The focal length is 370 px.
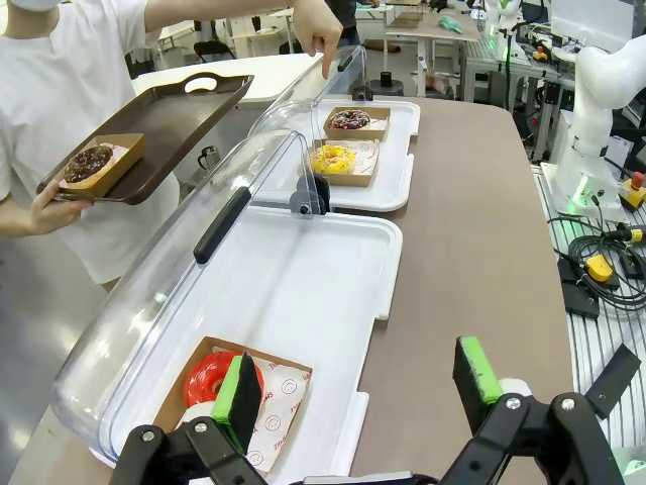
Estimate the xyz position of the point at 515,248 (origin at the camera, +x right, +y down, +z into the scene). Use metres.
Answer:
(0.306, 0.002, 0.522)

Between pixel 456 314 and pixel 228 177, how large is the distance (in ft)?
1.074

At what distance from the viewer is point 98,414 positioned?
8.18 inches

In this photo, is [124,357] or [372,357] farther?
[372,357]

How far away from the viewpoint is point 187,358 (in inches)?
17.00

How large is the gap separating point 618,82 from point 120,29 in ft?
3.269

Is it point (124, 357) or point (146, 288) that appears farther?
point (146, 288)

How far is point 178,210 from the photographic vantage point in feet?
1.204

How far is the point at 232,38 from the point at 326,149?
3951 millimetres

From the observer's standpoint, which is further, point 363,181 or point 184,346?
point 363,181

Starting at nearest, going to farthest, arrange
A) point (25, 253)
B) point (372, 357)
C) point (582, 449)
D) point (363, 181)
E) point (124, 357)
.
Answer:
point (582, 449)
point (124, 357)
point (372, 357)
point (363, 181)
point (25, 253)

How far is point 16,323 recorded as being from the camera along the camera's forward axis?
1.614 metres

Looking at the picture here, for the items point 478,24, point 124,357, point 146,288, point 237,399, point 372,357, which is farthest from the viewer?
point 478,24

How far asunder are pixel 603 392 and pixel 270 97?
1173mm

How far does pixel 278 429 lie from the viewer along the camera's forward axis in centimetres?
35.7

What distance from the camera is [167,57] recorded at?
428.8 centimetres

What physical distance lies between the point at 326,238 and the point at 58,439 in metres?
1.521

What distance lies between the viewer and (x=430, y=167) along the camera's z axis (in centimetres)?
69.8

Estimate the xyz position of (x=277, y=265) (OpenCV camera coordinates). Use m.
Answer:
(-0.065, 0.027, 0.540)

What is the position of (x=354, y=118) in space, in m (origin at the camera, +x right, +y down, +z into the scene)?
(0.076, -0.290, 0.793)

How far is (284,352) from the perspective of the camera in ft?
1.420

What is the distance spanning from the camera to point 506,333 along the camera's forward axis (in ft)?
1.369

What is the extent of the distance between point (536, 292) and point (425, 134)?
0.476 meters
